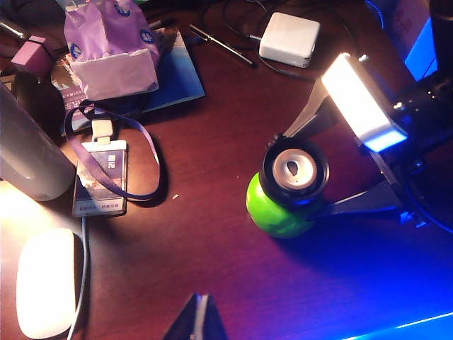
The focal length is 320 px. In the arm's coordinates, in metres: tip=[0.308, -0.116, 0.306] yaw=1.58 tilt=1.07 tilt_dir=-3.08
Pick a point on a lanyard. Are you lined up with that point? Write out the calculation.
Lanyard: at (99, 177)
Where the gripper would land if lowered straight down: below the image
Offset right in the image ~ -0.179 m
Offset up in the image ~ 0.188 m
Image right, in the arm's axes = (cos(yaw), sin(yaw)) = (cos(1.58), sin(1.58)) = (-0.009, 1.000)
Image up, in the arm's axes = (-sin(yaw), cos(yaw)) = (-1.000, -0.009)
Move = offset right * image right + offset up * image up = -0.179 * (-0.009, 1.000) + 0.188 * (-1.000, -0.009) = (-0.186, -0.181) m
Goal = tip + move = (0.308, -0.116) + (-0.186, -0.181) = (0.122, -0.297) m
Distance to move = sqrt((-0.186)**2 + (-0.181)**2) = 0.260 m
Lined up (within 0.02 m)? 0.260 >= 0.02, so no
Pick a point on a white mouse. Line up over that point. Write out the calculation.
White mouse: at (43, 283)
Where the gripper would land if lowered straight down: below the image
Offset right in the image ~ -0.209 m
Offset up in the image ~ 0.059 m
Image right, in the arm's axes = (cos(yaw), sin(yaw)) = (cos(1.58), sin(1.58)) = (-0.009, 1.000)
Image up, in the arm's axes = (-sin(yaw), cos(yaw)) = (-1.000, -0.009)
Move = offset right * image right + offset up * image up = -0.209 * (-0.009, 1.000) + 0.059 * (-1.000, -0.009) = (-0.057, -0.210) m
Goal = tip + move = (0.308, -0.116) + (-0.057, -0.210) = (0.251, -0.326) m
Distance to move = sqrt((-0.057)**2 + (-0.210)**2) = 0.218 m
Lined up to begin with (within 0.02 m)? 0.218 >= 0.02, so no
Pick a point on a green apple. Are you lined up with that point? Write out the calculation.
Green apple: at (272, 212)
Where the gripper would land if lowered straight down: below the image
Offset right in the image ~ 0.032 m
Offset up in the image ~ 0.116 m
Image right, in the arm's axes = (cos(yaw), sin(yaw)) = (cos(1.58), sin(1.58)) = (-0.009, 1.000)
Image up, in the arm's axes = (-sin(yaw), cos(yaw)) = (-1.000, -0.009)
Move = offset right * image right + offset up * image up = 0.032 * (-0.009, 1.000) + 0.116 * (-1.000, -0.009) = (-0.116, 0.031) m
Goal = tip + move = (0.308, -0.116) + (-0.116, 0.031) = (0.192, -0.085) m
Distance to move = sqrt((-0.116)**2 + 0.031**2) = 0.120 m
Lined up (within 0.02 m)? 0.120 >= 0.02, so no
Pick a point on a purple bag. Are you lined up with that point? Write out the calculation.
Purple bag: at (110, 46)
Where the gripper would land if lowered straight down: below the image
Offset right in the image ~ -0.157 m
Offset up in the image ~ 0.316 m
Image right, in the arm's axes = (cos(yaw), sin(yaw)) = (cos(1.58), sin(1.58)) = (-0.009, 1.000)
Image up, in the arm's axes = (-sin(yaw), cos(yaw)) = (-1.000, -0.009)
Move = offset right * image right + offset up * image up = -0.157 * (-0.009, 1.000) + 0.316 * (-1.000, -0.009) = (-0.315, -0.160) m
Goal = tip + move = (0.308, -0.116) + (-0.315, -0.160) = (-0.007, -0.276) m
Distance to move = sqrt((-0.315)**2 + (-0.160)**2) = 0.353 m
Lined up (within 0.02 m)? 0.353 >= 0.02, so no
